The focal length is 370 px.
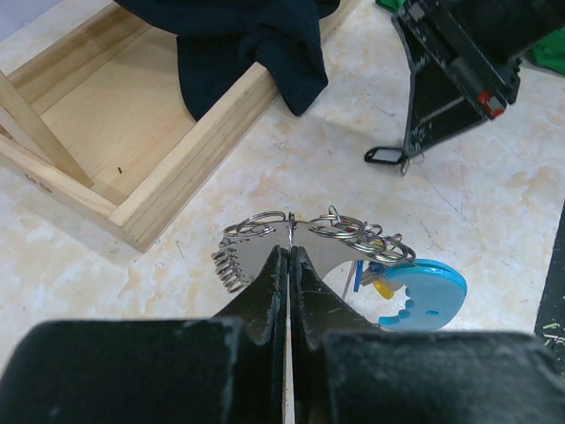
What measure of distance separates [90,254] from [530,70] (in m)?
0.511

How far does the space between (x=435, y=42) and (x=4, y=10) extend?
56.4 centimetres

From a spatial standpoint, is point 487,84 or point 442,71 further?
point 442,71

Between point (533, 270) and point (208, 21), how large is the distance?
0.377m

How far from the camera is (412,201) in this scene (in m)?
0.343

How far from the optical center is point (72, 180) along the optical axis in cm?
31.2

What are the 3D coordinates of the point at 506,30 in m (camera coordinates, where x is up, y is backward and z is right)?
(0.112, -0.224, 0.138)

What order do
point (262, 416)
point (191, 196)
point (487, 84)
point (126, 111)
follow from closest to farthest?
1. point (262, 416)
2. point (487, 84)
3. point (191, 196)
4. point (126, 111)

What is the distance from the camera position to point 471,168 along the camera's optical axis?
14.11 inches

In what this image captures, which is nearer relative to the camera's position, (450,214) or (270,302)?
(270,302)

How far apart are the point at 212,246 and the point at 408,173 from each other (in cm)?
19.8

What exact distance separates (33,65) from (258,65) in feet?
0.792

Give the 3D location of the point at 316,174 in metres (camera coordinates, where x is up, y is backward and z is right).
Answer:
(0.037, -0.365, 0.033)

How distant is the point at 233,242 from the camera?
176 mm

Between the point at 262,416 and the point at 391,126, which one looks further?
the point at 391,126

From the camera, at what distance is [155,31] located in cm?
49.3

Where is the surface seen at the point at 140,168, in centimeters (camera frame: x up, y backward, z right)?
(4.4, -37.6, -14.2)

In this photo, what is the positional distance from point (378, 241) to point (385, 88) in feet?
1.007

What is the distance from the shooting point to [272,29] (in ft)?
1.191

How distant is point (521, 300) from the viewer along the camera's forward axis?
11.48 inches

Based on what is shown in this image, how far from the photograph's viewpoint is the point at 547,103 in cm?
39.6

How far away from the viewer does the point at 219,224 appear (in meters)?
0.343

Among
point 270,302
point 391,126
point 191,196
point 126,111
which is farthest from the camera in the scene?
point 126,111
